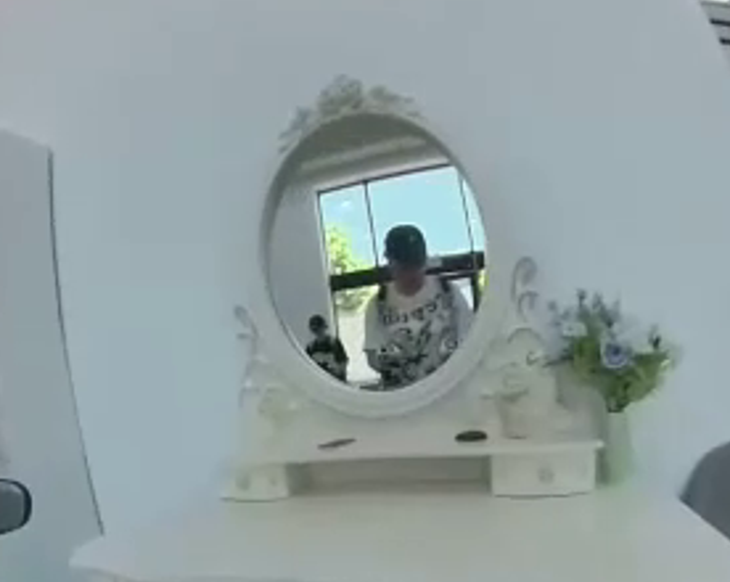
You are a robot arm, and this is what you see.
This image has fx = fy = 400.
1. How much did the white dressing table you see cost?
I can't tell its price from this photo.
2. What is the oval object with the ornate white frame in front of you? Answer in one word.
Mirror
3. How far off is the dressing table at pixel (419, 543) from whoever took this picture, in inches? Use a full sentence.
Along the camera's viewing axis, the dressing table at pixel (419, 543) is 18.8 inches out.
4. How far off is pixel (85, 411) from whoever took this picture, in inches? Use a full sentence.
Relative to the camera, pixel (85, 411) sits at a depth of 40.8 inches.
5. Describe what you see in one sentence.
A white dressing table with an ornate oval mirror stands against a pale wall beside a vase of flowers, and the mirror reflects a person in a dark cap and patterned top in front of large windows.
